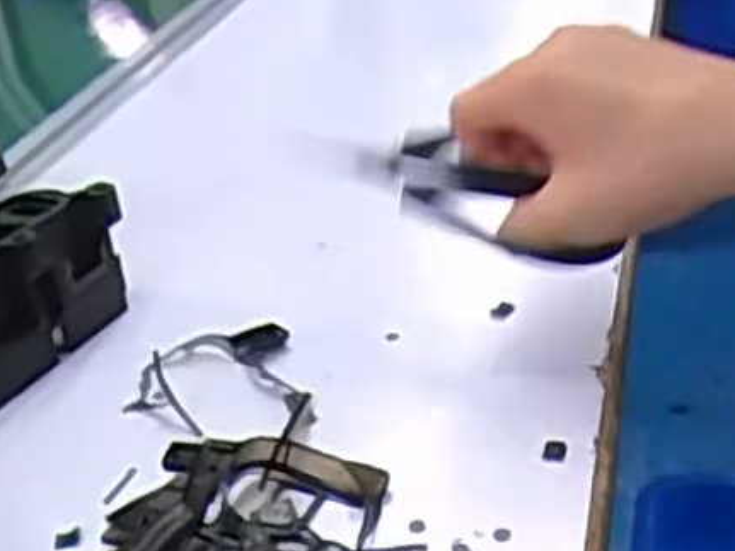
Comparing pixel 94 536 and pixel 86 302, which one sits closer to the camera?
pixel 94 536

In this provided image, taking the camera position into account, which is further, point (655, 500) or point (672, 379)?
point (672, 379)

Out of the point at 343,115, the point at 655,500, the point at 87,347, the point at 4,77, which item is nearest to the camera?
the point at 87,347

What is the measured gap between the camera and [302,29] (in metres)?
1.209

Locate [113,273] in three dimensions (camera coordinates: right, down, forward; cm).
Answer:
(-9.7, -0.1, 48.0)

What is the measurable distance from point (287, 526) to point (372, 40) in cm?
95.9

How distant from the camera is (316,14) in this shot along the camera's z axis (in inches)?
46.90

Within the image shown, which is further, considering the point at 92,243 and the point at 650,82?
the point at 92,243

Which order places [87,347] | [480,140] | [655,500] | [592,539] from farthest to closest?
1. [655,500]
2. [87,347]
3. [480,140]
4. [592,539]

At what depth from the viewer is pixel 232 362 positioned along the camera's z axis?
0.442m

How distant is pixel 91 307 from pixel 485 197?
16.2 centimetres

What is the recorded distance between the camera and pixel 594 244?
0.382 meters

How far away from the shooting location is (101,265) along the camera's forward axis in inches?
18.54

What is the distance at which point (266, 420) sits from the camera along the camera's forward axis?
0.401m

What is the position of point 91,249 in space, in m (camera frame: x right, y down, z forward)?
(-0.103, -0.010, 0.466)

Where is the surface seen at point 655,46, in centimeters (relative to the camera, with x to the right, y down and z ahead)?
(9.1, -7.2, 38.8)

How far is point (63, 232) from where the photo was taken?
0.457 metres

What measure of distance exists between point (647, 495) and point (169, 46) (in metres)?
0.493

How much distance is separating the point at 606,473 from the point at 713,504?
1.994ft

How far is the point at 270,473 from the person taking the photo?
14.84 inches

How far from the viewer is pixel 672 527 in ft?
3.080

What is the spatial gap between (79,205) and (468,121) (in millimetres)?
150

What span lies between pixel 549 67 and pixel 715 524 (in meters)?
0.649
